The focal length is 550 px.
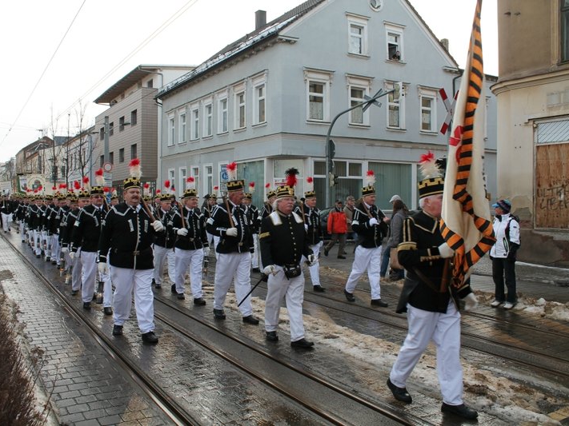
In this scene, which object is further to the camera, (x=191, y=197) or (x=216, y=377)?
(x=191, y=197)

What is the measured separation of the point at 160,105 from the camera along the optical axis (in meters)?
39.9

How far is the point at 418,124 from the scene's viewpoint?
30.4 m

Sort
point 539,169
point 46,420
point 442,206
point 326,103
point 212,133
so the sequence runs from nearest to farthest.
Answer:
point 46,420 → point 442,206 → point 539,169 → point 326,103 → point 212,133

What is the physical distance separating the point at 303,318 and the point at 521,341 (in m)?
3.19

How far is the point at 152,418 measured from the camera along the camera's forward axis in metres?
4.81

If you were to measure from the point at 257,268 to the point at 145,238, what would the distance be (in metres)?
7.96

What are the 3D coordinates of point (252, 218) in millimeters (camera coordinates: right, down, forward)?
(-707, 123, 12070)

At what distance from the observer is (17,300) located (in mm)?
10421

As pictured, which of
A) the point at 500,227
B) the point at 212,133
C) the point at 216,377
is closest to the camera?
the point at 216,377

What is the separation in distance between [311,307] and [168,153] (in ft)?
101

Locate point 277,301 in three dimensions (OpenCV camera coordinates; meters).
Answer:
(-0.10, 1.21, 7.44)

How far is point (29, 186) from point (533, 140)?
3313cm

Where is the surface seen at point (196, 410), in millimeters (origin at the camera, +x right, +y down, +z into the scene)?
(-806, 1808, 5002)

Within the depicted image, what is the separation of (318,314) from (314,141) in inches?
720

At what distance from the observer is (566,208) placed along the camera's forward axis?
14.5m

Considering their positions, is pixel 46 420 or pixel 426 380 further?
pixel 426 380

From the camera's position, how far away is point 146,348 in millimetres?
7119

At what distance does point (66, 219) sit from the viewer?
12446 mm

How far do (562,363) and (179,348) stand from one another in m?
4.65

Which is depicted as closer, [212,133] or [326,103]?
[326,103]

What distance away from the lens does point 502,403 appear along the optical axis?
515 cm

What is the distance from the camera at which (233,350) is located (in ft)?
22.9
